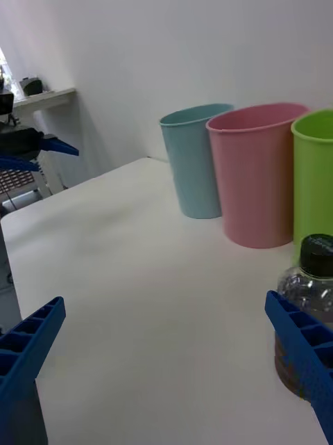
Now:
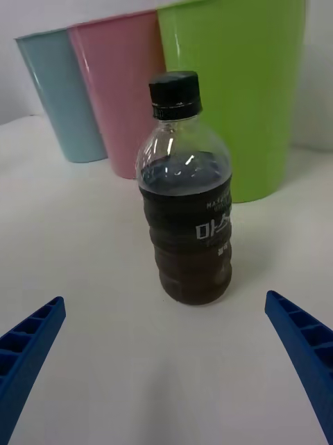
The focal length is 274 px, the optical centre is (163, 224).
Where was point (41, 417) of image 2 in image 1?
out of view
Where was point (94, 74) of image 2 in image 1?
[225, 165]
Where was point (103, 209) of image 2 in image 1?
[219, 275]
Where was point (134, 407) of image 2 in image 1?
out of view
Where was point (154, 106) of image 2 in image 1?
[300, 260]
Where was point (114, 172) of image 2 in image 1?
[227, 235]
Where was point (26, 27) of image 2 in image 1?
[157, 92]
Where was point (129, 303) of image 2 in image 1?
[246, 378]
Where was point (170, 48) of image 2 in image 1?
[302, 164]
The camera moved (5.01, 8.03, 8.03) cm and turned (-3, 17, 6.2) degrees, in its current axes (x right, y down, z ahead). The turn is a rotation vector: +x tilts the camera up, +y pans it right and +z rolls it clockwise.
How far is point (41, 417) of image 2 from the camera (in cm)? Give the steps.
Match in image 1: out of view, so can't triangulate
Estimated depth ~ 19.3 cm
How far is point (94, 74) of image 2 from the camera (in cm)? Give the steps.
Match in image 1: (225, 165)
Lens distortion: small
Corrected for the turn = (225, 165) rotated by (3, -17, -6.2) degrees = (136, 149)
Shift in y = 149 - 74 = 75 px
Pixels from centre = 149 - 224 = -75 px
Depth = (focal length * move down - pixels from centre * move ahead) / shift = (274 * 8.03 - (-75) * 8.03) / 75 = (2200.22 - (-602.25)) / 75 = 2802.47 / 75 = 37.4 cm
